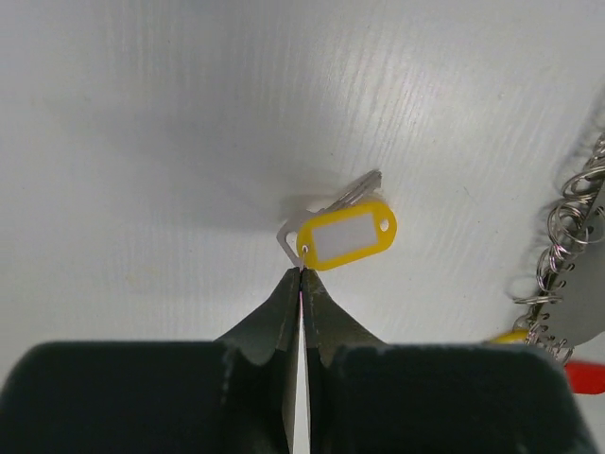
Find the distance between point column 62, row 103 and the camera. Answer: 140mm
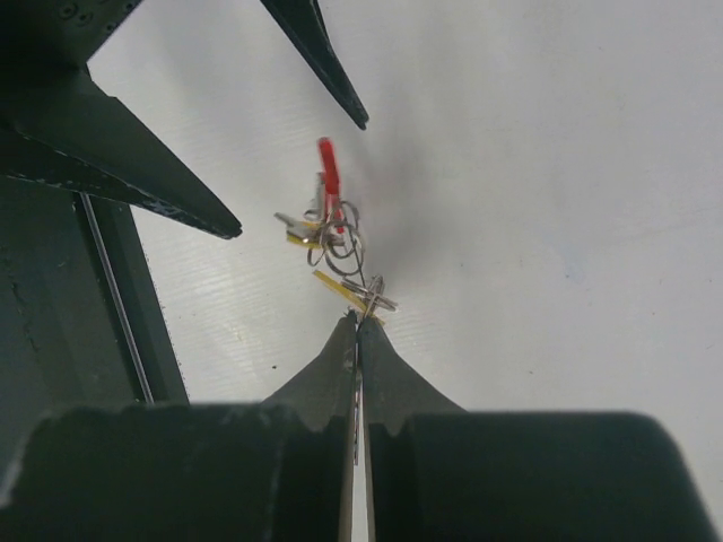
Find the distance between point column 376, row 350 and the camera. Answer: 109mm
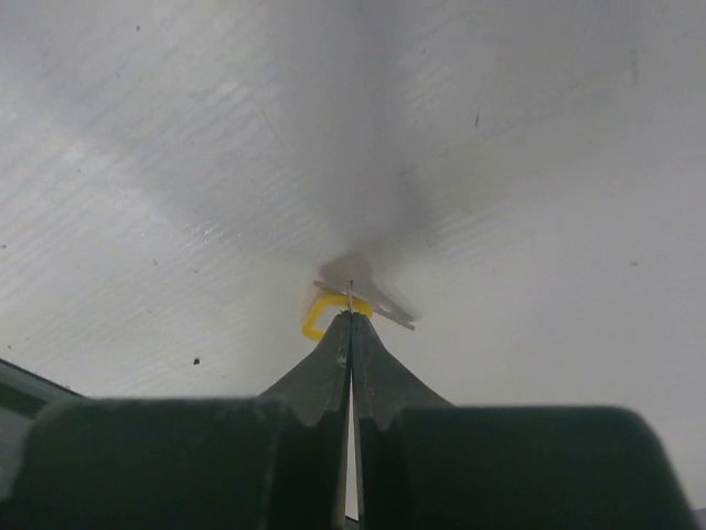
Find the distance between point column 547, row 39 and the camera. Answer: 112mm
